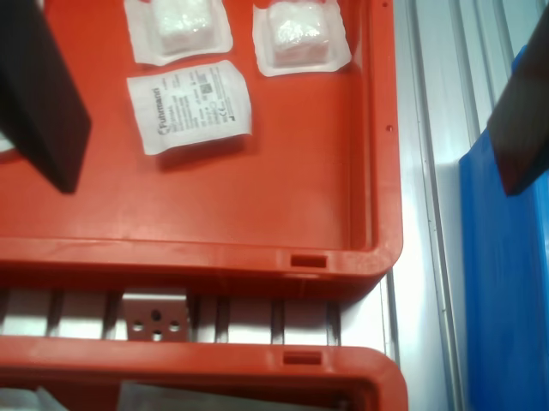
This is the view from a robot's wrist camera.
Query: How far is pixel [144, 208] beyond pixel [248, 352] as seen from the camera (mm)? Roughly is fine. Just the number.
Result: 115
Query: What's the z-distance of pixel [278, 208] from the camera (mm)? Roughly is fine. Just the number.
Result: 405
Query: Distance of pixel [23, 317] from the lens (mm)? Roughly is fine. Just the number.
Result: 372
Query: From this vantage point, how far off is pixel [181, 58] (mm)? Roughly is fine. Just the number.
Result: 449
